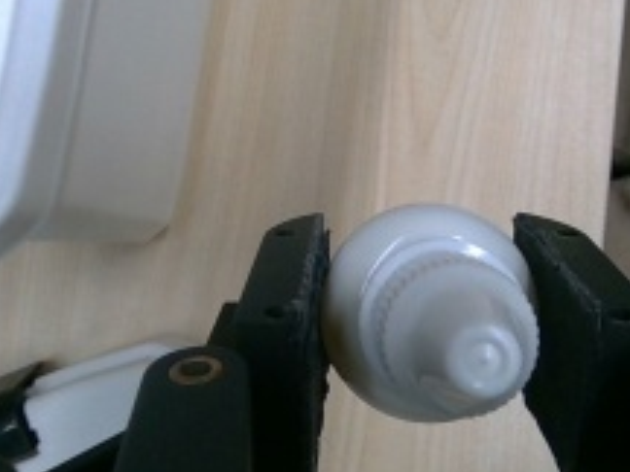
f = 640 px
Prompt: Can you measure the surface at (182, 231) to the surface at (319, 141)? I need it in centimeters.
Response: Roughly 6 centimeters in a straight line.

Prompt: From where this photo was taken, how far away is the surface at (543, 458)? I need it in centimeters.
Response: Somewhere near 22 centimeters.

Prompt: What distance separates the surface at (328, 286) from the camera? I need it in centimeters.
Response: 9 centimeters or so.

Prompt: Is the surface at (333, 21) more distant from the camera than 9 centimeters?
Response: yes

